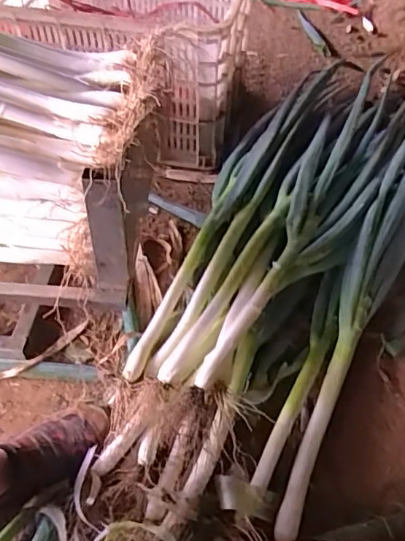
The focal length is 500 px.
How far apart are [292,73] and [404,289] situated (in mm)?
640

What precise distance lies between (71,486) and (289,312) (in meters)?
0.392

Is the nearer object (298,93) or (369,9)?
(298,93)

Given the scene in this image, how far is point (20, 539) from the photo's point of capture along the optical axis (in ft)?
1.997

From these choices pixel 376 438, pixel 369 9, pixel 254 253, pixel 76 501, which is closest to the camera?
pixel 76 501

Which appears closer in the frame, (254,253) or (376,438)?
(376,438)

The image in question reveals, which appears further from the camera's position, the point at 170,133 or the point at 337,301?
the point at 170,133

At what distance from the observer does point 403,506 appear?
634 millimetres

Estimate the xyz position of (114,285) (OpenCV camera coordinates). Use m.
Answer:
(-0.108, 0.018, 0.612)

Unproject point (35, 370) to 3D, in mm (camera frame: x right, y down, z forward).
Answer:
(-251, 150, 746)

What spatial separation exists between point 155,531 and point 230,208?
50.1cm

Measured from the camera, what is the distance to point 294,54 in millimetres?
1274

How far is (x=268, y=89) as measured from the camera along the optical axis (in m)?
1.212

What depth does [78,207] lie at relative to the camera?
1.787 ft

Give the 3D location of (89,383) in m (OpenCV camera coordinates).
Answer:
(-0.165, 0.165, 0.725)

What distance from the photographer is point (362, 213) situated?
821 millimetres

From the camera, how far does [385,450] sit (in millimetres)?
687

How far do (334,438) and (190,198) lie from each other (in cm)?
51.0

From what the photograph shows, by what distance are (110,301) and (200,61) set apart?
46.3 cm

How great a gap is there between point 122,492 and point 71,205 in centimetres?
35.7

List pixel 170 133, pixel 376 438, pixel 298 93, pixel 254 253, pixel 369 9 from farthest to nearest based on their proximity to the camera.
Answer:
1. pixel 369 9
2. pixel 298 93
3. pixel 170 133
4. pixel 254 253
5. pixel 376 438

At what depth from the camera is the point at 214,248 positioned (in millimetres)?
818

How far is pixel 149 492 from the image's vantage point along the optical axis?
1.977 feet
